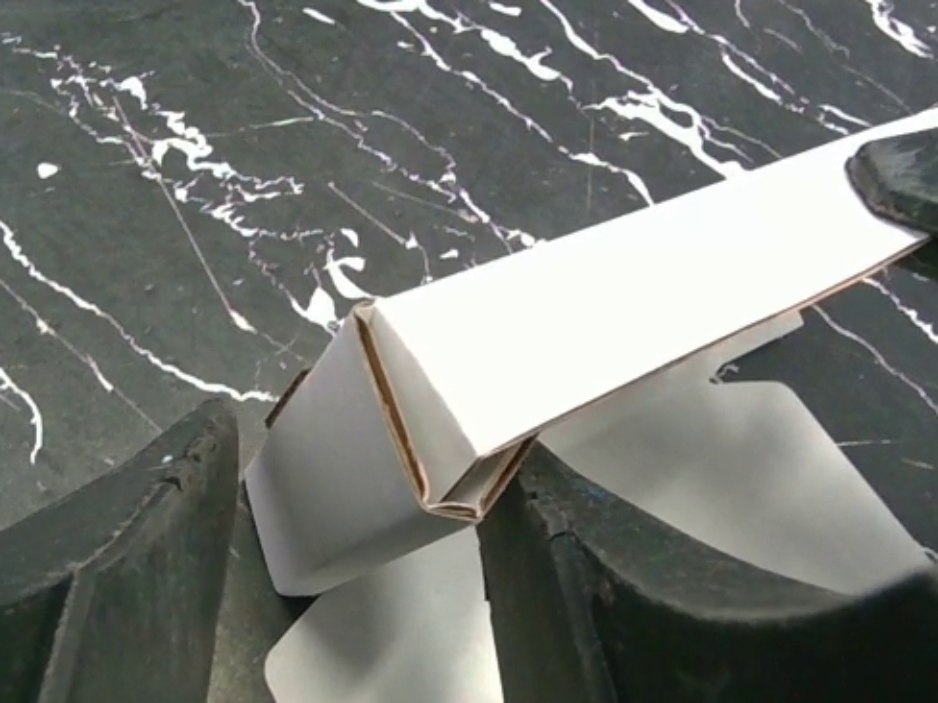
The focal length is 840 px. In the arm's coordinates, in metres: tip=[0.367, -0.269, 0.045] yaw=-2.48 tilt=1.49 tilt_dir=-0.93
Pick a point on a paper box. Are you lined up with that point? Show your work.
Paper box: at (462, 362)
Going straight down, the gripper lands at: (317, 492)
Gap right in the image ~ 0.001 m
Gap up in the image ~ -0.017 m, after correcting for the viewing angle (in raw pixels, the point is above the landing spot)
Image right, in the arm's axes = (cos(yaw), sin(yaw)) = (cos(-2.48), sin(-2.48)) = (-0.789, -0.614)
Image up, in the arm's axes = (-sin(yaw), cos(yaw)) = (0.614, -0.789)
Move = gap right * image right + gap up * image up = 0.001 * (-0.789, -0.614) + (-0.017) * (0.614, -0.789) = (-0.011, 0.013) m
Target = tip + move = (0.367, -0.269) + (-0.011, 0.013) = (0.356, -0.256) m
Length of the move = sqrt((-0.011)**2 + 0.013**2) = 0.017 m
Lined up (within 0.02 m)? 0.017 < 0.02, so yes
